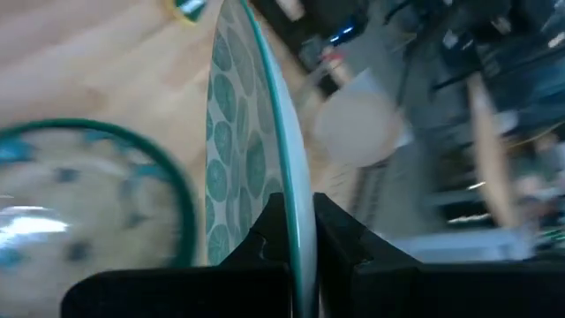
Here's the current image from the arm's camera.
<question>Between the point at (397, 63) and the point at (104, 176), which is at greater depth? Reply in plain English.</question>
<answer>I'd go with the point at (397, 63).</answer>
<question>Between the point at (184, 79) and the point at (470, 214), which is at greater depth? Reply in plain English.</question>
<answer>I'd go with the point at (470, 214).</answer>
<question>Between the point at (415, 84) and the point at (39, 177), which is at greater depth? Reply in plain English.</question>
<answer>I'd go with the point at (415, 84).</answer>
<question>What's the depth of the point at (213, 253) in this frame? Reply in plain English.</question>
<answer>7.8 inches from the camera.</answer>
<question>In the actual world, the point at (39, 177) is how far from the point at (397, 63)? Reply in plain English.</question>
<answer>approx 147.9 inches</answer>
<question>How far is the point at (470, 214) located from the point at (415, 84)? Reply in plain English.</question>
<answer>The distance is about 68.1 inches.</answer>
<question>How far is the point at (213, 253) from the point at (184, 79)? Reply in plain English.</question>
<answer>I get 13.9 inches.</answer>
